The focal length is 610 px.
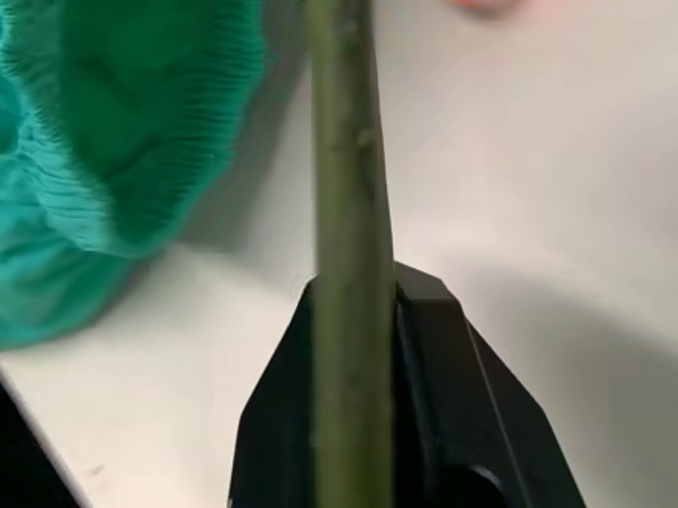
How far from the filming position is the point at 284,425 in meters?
0.07

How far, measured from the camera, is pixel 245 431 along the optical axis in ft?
0.22

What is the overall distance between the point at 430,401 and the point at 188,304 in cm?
12.0

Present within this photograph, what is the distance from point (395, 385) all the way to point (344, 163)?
1.03 inches

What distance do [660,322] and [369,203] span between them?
73mm

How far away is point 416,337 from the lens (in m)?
0.07

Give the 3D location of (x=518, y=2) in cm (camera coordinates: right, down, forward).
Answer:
(3.7, -5.2, 12.5)

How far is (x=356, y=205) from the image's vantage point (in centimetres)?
6.2

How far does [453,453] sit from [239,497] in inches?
0.85

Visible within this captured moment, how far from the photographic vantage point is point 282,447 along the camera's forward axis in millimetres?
63

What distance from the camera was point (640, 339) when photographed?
11.0 cm

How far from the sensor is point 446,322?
0.07 m

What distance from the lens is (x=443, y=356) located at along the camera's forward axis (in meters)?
0.07

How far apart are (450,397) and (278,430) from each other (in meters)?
0.02

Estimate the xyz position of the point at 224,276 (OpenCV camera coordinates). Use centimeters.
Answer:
(-3.1, 0.6, 16.5)

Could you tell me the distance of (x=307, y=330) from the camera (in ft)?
0.23

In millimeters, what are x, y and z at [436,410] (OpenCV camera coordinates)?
(10, 16, 64)
